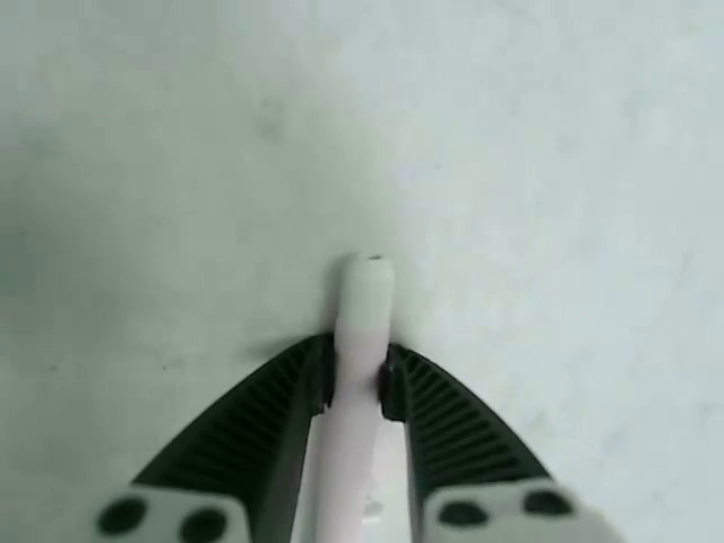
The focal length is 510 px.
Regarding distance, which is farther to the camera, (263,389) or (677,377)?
(677,377)

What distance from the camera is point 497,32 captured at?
0.137m

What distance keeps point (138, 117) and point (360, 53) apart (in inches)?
2.43

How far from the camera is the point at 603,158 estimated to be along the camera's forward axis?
150mm

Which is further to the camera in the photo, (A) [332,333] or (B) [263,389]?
(A) [332,333]

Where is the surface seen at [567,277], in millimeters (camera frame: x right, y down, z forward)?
(62, 2, 162)

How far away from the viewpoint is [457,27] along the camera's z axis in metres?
0.135

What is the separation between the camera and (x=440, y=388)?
0.112 m

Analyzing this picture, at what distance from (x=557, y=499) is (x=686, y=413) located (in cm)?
13.1

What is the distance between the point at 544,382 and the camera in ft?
0.562

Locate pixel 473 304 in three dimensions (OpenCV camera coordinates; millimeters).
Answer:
(32, 11, 163)

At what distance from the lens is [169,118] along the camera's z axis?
0.138 metres

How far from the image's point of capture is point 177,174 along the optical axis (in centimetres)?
14.2

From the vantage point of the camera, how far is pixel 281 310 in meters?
0.157

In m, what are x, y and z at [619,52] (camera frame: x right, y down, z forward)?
(0.068, -0.060, 0.141)

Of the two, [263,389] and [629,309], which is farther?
[629,309]

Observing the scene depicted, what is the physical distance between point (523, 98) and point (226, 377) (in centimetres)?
12.3

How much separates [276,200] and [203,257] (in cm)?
2.8

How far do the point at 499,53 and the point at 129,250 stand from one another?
11.8cm

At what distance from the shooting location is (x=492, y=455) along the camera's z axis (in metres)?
0.089

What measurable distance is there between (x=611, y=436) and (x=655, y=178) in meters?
0.089
